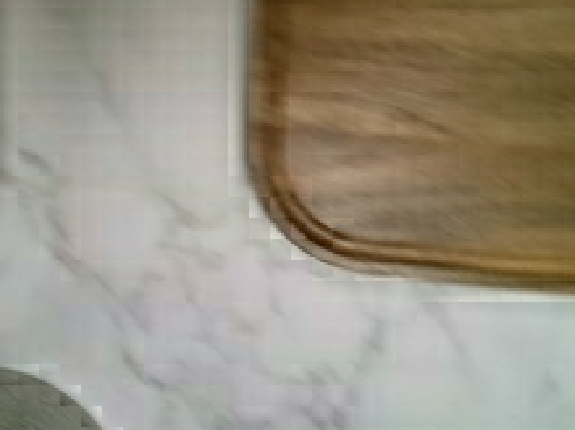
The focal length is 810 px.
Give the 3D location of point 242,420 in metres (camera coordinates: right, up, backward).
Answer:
(-0.022, -0.100, -0.397)

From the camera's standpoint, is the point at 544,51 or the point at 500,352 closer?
the point at 544,51

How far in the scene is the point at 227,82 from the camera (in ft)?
1.25

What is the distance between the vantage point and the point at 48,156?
1.253ft

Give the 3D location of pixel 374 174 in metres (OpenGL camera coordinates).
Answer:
(0.039, 0.019, -0.374)

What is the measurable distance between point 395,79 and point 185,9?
0.340ft

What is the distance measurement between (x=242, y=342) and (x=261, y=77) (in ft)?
0.42

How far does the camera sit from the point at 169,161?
384 mm

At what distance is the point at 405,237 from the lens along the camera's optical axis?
37.7 centimetres

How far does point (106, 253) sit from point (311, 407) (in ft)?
0.41

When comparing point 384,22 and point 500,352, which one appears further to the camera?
point 500,352

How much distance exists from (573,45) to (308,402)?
0.20m

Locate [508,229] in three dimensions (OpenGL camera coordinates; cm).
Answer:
(9.9, -0.6, -37.9)

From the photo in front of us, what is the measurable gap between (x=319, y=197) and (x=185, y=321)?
89 millimetres

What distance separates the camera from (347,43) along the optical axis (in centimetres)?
36.9

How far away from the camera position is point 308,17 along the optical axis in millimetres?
367

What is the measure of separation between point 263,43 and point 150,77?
57mm

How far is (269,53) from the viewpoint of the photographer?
0.37 metres

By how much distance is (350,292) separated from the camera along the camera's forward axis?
1.292ft

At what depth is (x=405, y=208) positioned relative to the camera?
0.38 metres
